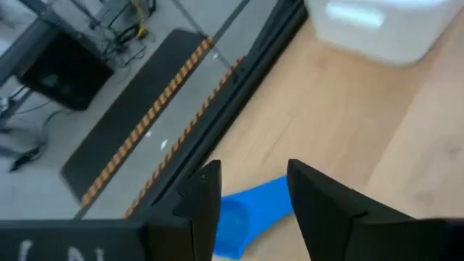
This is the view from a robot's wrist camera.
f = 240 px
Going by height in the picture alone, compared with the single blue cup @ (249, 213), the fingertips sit higher.
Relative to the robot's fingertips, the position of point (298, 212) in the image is lower.
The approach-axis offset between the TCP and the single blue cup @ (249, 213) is 8.6 cm.
